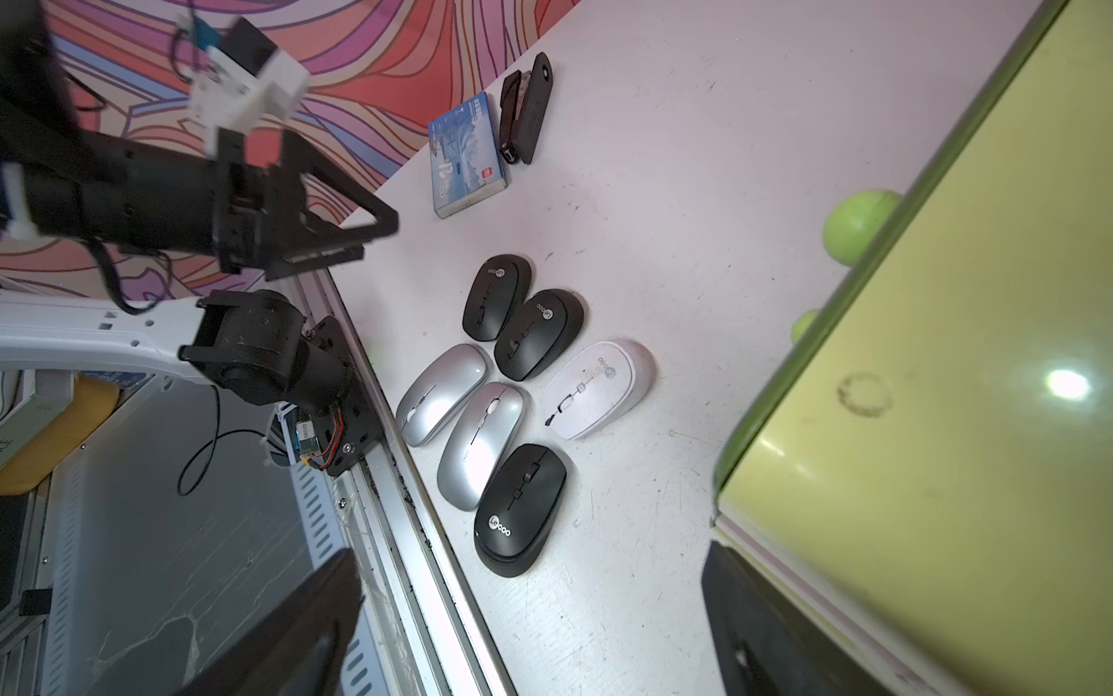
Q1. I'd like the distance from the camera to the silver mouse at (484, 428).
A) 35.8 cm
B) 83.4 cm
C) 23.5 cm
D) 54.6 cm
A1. A)

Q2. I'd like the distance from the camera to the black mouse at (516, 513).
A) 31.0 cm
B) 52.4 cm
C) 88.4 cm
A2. A)

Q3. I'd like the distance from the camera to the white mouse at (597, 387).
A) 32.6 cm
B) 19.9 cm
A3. A)

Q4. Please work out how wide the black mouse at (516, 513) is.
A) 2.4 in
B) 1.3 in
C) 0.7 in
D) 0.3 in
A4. A)

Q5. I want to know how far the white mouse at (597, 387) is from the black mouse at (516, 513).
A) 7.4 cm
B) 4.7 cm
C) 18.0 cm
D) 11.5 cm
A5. D)

